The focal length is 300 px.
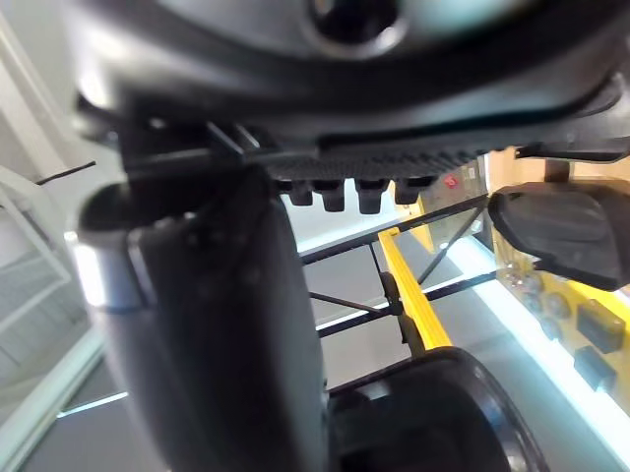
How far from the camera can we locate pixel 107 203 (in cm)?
5.2

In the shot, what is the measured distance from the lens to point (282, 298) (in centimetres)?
6.3

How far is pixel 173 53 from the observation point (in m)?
0.045

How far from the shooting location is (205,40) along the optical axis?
0.143 feet

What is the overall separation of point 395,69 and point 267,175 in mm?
33

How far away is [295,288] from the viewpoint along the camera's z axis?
70 millimetres

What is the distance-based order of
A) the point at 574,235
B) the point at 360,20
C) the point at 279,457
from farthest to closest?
the point at 574,235
the point at 279,457
the point at 360,20

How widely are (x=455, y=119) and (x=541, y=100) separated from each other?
16 millimetres

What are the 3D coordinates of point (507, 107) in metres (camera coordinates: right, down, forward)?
(0.034, -0.024, 0.054)

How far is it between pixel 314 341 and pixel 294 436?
0.070 feet

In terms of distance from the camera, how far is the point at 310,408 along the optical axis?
72mm

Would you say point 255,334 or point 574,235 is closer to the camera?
point 255,334

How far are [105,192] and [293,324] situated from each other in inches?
1.78

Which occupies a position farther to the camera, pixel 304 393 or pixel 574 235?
pixel 574 235

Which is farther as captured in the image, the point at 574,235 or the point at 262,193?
the point at 574,235

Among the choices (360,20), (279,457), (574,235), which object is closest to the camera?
(360,20)

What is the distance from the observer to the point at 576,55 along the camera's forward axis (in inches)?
1.86

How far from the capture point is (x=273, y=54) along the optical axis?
0.045 m

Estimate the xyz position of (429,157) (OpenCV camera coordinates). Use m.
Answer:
(0.025, -0.019, 0.070)

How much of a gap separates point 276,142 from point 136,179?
0.027 meters

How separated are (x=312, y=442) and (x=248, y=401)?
29 mm

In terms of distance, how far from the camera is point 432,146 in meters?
0.064

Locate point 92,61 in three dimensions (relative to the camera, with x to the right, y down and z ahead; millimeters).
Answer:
(-38, -30, 49)
